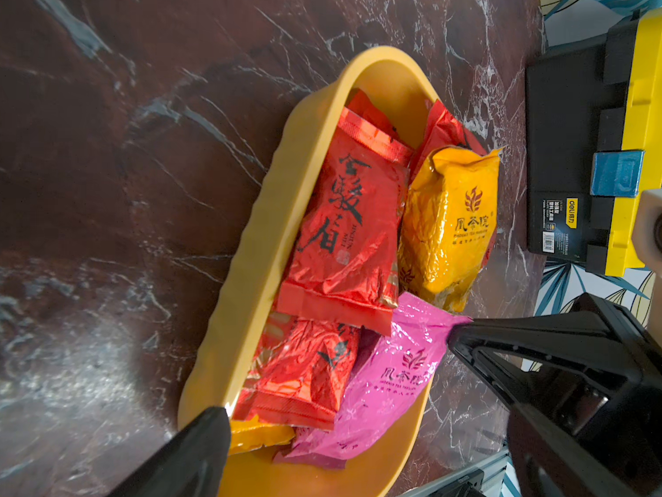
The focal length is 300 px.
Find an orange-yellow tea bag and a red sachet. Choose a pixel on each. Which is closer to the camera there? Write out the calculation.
Orange-yellow tea bag: at (449, 220), depth ≈ 15.3 cm
Red sachet: at (340, 285), depth ≈ 12.7 cm
Comparison: 12.7 < 15.3
Answer: red sachet
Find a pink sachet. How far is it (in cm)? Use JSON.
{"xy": [396, 364], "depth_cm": 16.5}
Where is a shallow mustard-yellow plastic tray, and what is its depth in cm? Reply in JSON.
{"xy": [264, 487], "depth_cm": 16.3}
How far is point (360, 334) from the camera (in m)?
0.155
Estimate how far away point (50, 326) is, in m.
0.120
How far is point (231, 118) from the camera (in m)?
0.160
